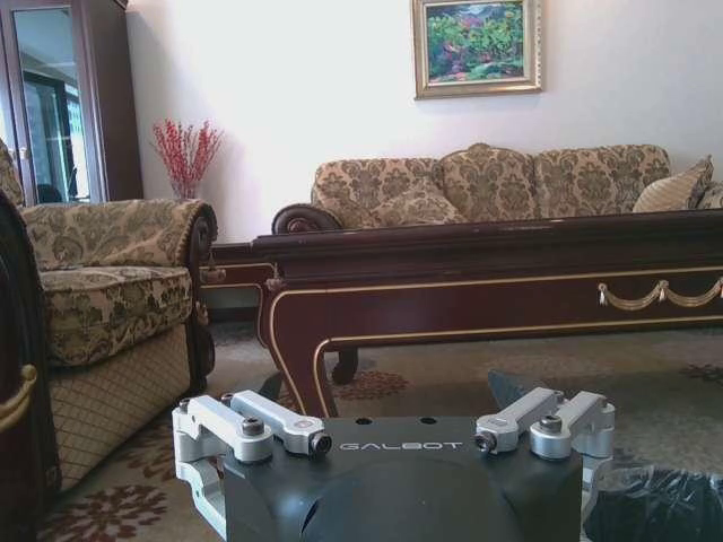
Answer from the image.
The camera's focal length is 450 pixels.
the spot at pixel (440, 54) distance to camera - 2.77 m
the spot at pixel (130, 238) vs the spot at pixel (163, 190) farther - the spot at pixel (163, 190)
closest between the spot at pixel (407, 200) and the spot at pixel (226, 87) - the spot at pixel (407, 200)
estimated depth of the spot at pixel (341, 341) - 0.83 m
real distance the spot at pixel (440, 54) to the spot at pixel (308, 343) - 2.53 m
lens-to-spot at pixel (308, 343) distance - 0.83 m
